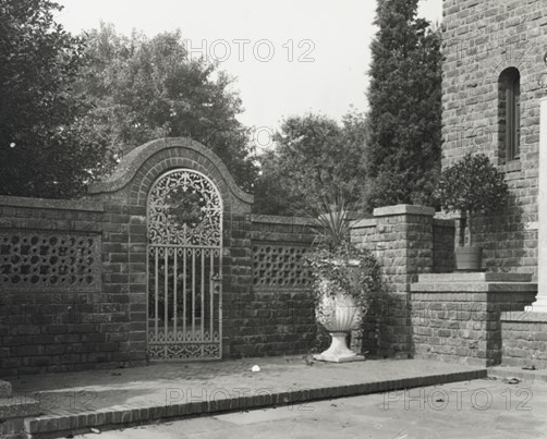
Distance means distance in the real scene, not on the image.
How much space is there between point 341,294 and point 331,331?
0.51 metres

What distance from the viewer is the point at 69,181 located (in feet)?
36.7

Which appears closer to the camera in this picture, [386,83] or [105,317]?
[105,317]

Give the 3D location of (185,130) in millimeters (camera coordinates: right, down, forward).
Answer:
(-3038, -3095, 24745)

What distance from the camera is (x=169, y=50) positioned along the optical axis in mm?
25837

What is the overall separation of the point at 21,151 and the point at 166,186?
9.09ft

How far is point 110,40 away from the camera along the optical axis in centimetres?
2779

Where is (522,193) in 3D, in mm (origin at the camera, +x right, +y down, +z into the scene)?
(3744, -393, 10760)

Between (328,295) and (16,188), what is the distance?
4.77 metres

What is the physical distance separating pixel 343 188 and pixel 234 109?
5.13 meters

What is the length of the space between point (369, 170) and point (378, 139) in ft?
2.97

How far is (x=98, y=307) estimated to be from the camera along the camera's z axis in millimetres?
8055

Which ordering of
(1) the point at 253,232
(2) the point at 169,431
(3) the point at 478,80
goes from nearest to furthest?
(2) the point at 169,431 → (1) the point at 253,232 → (3) the point at 478,80

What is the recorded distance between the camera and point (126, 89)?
24.6 m

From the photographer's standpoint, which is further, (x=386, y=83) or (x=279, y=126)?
(x=279, y=126)

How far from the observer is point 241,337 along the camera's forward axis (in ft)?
30.5

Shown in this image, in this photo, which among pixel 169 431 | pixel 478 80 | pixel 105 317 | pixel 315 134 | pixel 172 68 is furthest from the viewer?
pixel 315 134

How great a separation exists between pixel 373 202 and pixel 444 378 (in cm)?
1227

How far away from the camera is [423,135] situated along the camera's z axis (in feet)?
66.4

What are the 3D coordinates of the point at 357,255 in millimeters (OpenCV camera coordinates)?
(1096, 467, 9296)

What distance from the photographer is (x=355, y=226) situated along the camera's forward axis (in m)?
10.4

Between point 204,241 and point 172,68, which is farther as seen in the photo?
point 172,68

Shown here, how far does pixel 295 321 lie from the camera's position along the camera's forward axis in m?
9.95
